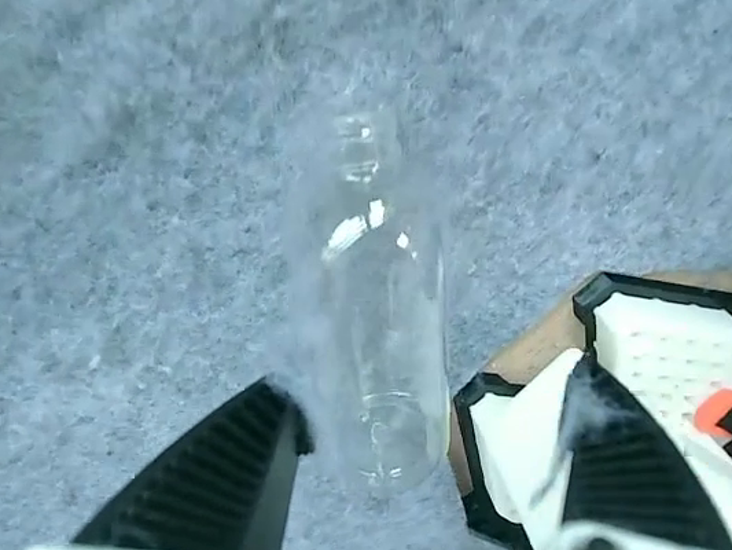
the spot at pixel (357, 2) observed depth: 148 mm
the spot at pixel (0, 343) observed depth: 183 mm
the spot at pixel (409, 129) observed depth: 166 mm
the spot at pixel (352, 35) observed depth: 152 mm
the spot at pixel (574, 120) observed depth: 172 mm
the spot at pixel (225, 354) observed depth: 196 mm
